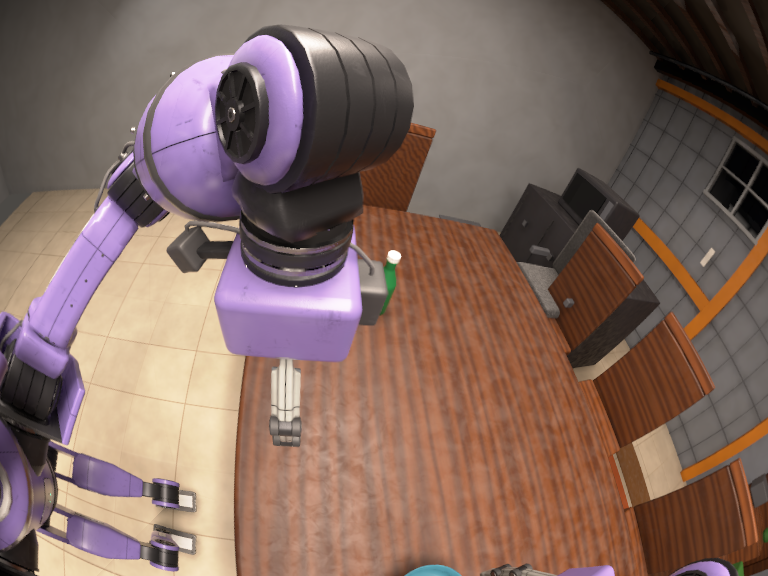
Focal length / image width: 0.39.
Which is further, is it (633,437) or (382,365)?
(633,437)

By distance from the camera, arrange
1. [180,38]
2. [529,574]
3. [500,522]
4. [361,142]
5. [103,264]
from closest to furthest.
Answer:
[361,142]
[529,574]
[103,264]
[500,522]
[180,38]

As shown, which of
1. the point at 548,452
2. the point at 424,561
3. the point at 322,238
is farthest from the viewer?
the point at 548,452

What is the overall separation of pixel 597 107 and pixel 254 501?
150.02 inches

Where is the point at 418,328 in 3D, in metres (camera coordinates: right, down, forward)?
(0.107, 0.126, 0.921)

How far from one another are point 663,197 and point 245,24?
4230mm

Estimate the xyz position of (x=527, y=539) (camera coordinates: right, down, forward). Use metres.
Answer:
(0.365, 0.640, 0.508)

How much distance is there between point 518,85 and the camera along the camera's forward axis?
2055 millimetres

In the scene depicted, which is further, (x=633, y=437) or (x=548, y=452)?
(x=633, y=437)

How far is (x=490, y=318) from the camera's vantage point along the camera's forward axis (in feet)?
3.42

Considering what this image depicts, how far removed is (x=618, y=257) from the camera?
121.5cm

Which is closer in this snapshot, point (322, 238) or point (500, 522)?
point (322, 238)

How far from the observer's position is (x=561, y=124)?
233.4 cm

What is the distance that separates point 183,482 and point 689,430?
12.946 ft

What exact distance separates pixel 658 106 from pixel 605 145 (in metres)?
0.96

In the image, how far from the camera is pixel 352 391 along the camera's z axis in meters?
0.72

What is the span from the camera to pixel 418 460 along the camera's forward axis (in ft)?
2.06

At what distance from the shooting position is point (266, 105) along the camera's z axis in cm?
7.8

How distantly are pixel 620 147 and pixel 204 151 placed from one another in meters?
4.08

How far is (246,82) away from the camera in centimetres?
7.7

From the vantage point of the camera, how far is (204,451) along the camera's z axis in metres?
1.07

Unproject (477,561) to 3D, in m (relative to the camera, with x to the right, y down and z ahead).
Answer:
(0.215, 0.630, 0.461)

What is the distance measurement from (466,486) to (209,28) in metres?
3.01
